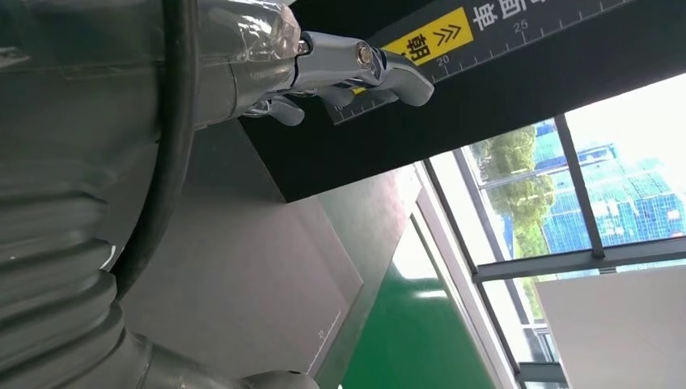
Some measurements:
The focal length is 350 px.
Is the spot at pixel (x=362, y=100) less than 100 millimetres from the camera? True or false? false
